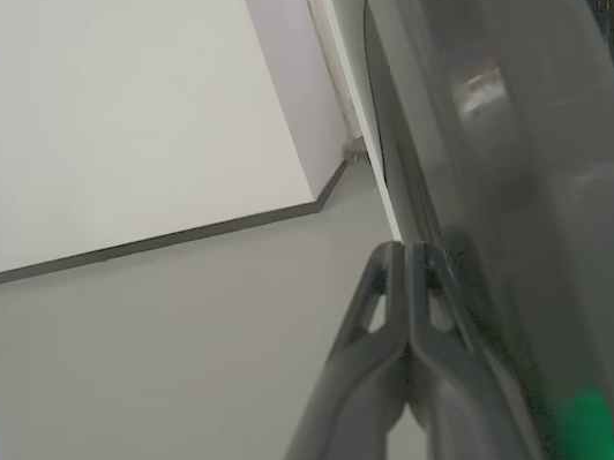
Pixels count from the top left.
Is pixel (195, 120) more in the foreground than pixel (91, 247)? Write 1 for yes and 0 for no. 1
What is the distance between pixel (253, 219) and pixel (151, 181), measured point to point? 0.35 m
In three-dimensional space, how far apart are pixel (215, 231) and pixel (127, 37)? 0.67 m
So how far away from us is pixel (294, 10) in this picture? 1.90 m
What's the range from the camera to pixel (253, 219)? 1.99 m
I need to know: is pixel (215, 231) over 0.9 m from the camera? Write 1 for yes and 0 for no. 1
Length of the straight line joining pixel (294, 10) and pixel (91, 247)? 1.11 m
what depth is pixel (127, 37) at 1.77 m
